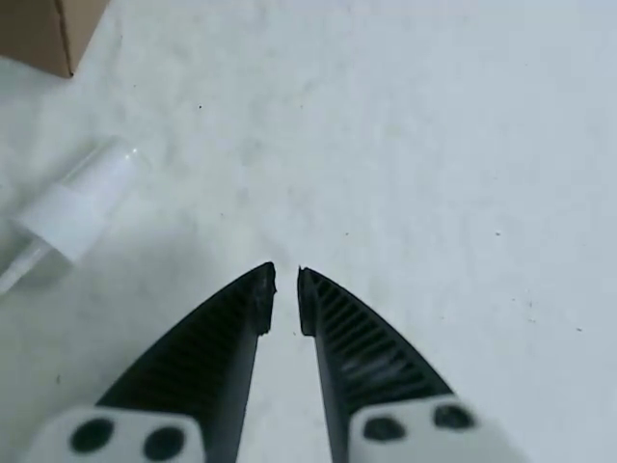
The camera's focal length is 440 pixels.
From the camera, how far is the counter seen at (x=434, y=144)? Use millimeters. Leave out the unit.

224

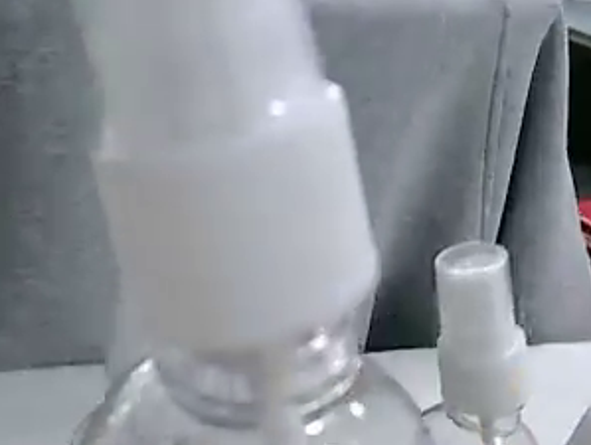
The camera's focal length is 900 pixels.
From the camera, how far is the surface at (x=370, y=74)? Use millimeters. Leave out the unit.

466

